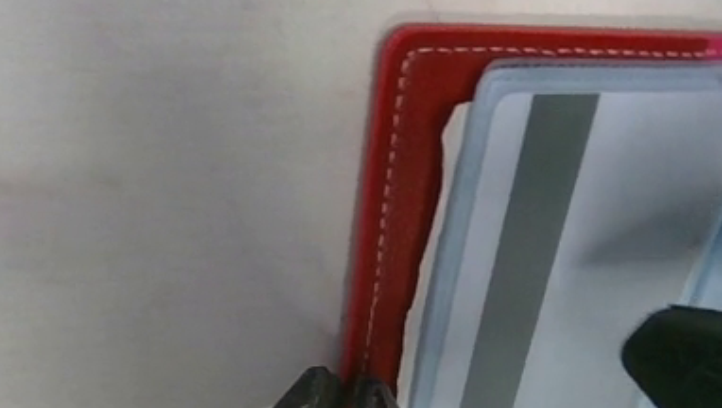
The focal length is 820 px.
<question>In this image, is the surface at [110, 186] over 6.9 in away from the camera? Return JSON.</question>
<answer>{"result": false}</answer>
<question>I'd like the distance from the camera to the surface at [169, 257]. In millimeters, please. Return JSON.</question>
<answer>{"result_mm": 129}</answer>
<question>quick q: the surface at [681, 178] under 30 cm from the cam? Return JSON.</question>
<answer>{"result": true}</answer>
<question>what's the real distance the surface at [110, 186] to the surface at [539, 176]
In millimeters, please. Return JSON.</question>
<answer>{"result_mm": 70}</answer>
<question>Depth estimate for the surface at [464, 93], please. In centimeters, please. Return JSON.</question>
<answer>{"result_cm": 13}</answer>
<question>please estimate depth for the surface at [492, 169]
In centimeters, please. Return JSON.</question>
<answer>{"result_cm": 14}</answer>
